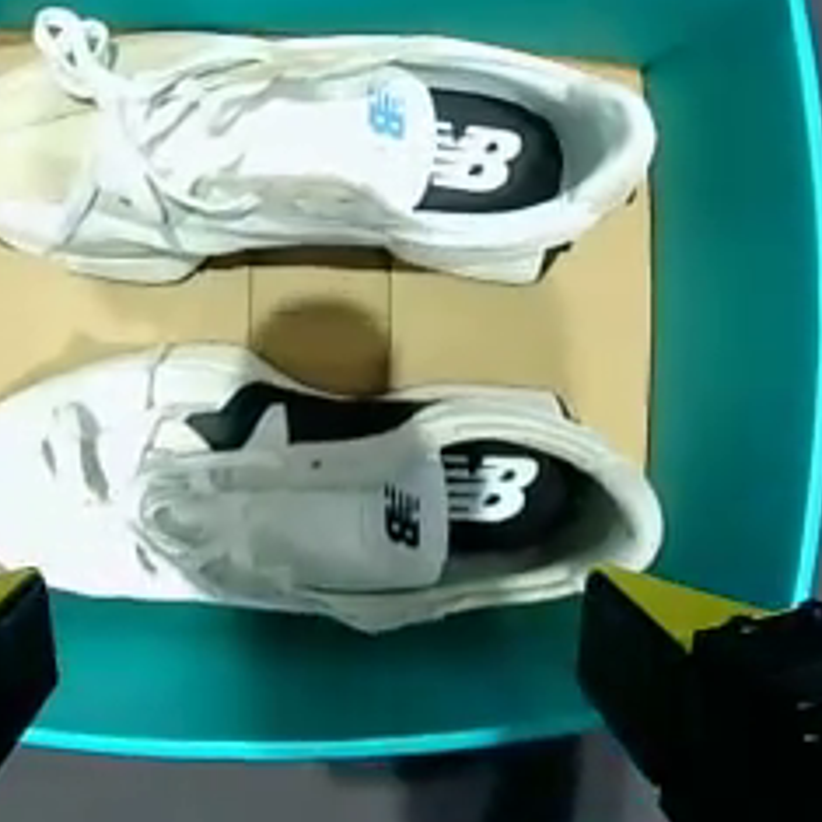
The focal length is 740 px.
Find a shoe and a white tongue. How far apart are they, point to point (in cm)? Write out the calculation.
Shoe: pixel (166, 473), depth ≈ 25.8 cm
White tongue: pixel (365, 138), depth ≈ 25.7 cm
Offset in the image plane ≈ 13.9 cm
Depth offset = 25.8 - 25.7 = 0.1 cm
Distance = √(offset in the image plane² + depth offset²) = √(13.9² + 0.1²) = 13.9 cm
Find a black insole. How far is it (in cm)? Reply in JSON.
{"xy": [498, 159], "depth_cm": 31.0}
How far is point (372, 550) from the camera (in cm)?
25.3
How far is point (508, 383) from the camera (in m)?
0.366
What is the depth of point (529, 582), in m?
0.264
